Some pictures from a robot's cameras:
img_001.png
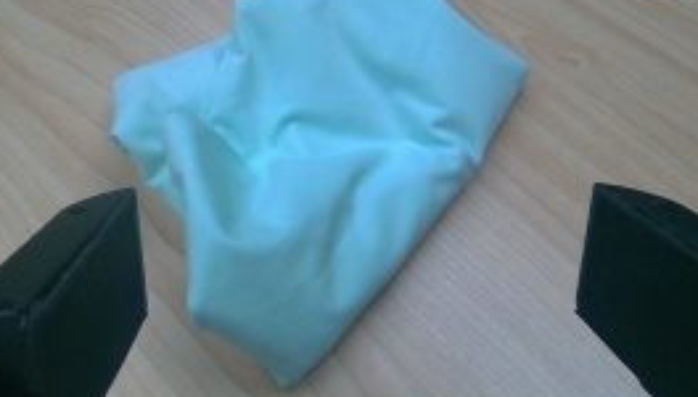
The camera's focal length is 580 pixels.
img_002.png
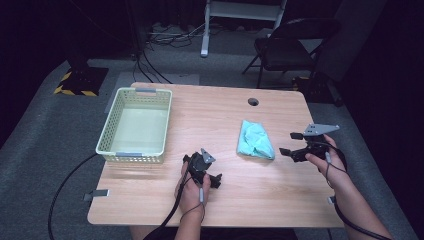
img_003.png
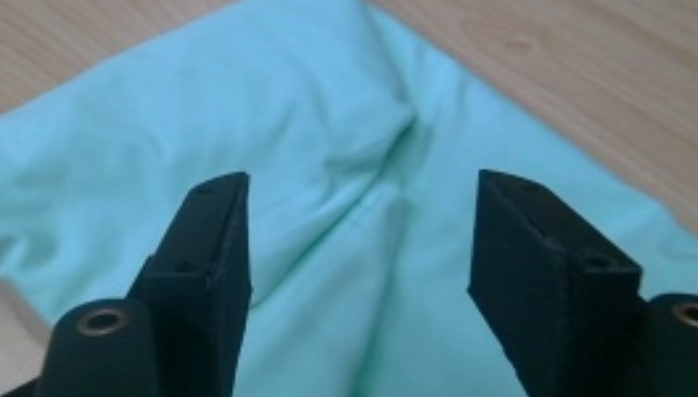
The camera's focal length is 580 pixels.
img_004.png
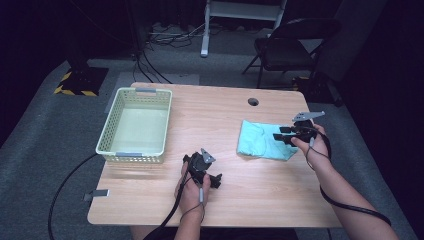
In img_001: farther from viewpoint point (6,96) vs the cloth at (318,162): point (6,96)
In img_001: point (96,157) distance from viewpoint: 22.1 centimeters
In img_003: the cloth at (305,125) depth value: 19.9 centimeters
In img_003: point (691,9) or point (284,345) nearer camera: point (284,345)
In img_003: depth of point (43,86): 21.0 centimeters
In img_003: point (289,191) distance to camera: 18.8 centimeters
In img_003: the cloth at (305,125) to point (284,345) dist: 7.5 centimeters
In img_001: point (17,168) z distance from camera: 21.6 centimeters
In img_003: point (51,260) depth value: 16.8 centimeters
